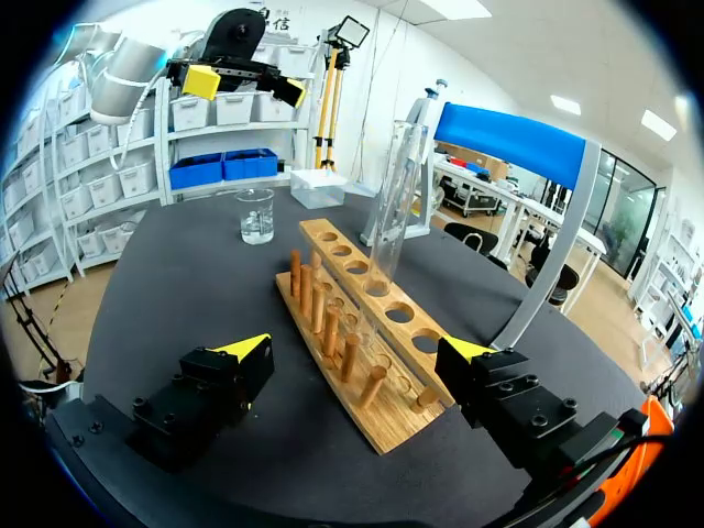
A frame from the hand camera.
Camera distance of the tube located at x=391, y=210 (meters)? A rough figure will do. The depth is 0.14 m.
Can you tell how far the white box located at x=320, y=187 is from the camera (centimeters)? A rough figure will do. Roughly 51 cm.
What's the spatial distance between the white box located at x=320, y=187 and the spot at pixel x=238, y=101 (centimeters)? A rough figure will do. Looks like 130 cm.
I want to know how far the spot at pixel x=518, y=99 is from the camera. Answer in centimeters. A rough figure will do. The depth is 335 cm.
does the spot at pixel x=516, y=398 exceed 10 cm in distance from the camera nope
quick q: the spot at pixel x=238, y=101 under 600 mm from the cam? nope
